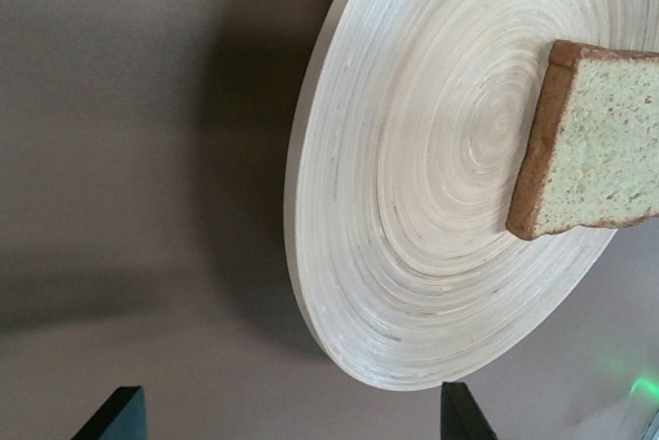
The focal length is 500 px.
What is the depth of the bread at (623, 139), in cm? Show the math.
True size ~ 10.9 cm
Opposite edges: (600, 227), (646, 53)
Size in pixels = sqrt((646 - 600)**2 + (227 - 53)**2) = 180 px
Depth = focal length * true size / size in pixels = 500 * 10.9 / 180 = 30.3 cm
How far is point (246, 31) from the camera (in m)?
0.177
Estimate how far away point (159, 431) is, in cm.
23.7
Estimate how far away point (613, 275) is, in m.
0.509
